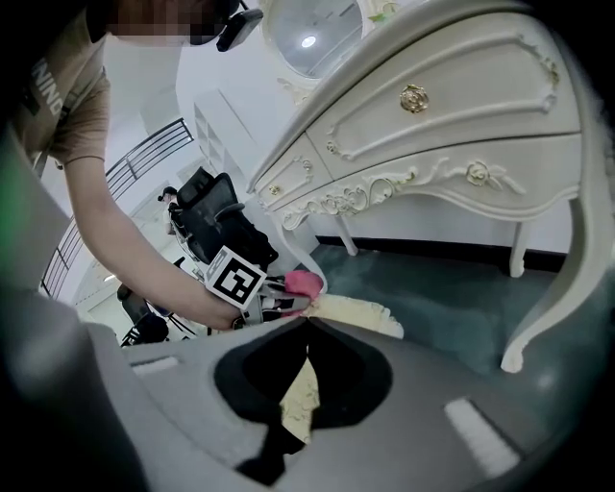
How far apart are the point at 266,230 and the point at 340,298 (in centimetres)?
112.4

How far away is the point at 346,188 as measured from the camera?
28.3 cm

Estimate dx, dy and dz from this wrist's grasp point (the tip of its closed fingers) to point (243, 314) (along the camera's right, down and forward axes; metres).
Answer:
(-0.091, 0.051, 0.087)

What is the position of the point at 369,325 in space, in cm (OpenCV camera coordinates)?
(9.8, 13.1, 20.9)

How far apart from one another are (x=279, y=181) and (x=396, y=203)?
1.902 feet

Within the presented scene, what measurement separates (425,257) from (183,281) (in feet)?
3.21

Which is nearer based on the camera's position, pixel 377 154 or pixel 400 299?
pixel 377 154

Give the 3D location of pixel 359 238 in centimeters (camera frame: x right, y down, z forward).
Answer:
(36.9, -4.6, 102.1)

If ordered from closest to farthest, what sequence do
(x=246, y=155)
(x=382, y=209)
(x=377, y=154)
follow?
(x=377, y=154), (x=382, y=209), (x=246, y=155)

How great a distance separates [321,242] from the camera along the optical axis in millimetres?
1512

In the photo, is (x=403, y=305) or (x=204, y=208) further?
(x=204, y=208)

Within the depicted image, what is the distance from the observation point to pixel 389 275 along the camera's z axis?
75.5 cm

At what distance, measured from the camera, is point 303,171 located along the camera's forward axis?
0.34m

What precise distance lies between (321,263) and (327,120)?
1.11m

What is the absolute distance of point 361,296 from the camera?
2.488 ft

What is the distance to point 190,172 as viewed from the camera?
8.328 feet

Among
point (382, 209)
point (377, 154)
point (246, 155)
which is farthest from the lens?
point (246, 155)

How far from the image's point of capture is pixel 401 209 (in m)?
0.65

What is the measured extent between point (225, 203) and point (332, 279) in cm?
94.5

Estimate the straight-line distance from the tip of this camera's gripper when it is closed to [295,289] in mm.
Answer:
192

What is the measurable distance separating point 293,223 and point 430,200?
0.60 metres

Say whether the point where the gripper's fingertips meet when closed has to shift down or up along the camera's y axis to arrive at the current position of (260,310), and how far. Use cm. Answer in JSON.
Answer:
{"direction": "down", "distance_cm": 5.0}

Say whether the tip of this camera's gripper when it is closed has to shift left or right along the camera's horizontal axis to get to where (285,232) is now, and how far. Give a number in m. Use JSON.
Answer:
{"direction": "left", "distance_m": 0.110}

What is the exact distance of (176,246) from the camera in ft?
8.70

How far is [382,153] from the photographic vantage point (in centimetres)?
18.4

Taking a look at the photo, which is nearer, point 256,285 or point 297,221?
point 256,285

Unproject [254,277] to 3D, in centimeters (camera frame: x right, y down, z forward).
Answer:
(-8.2, 4.8, 20.5)
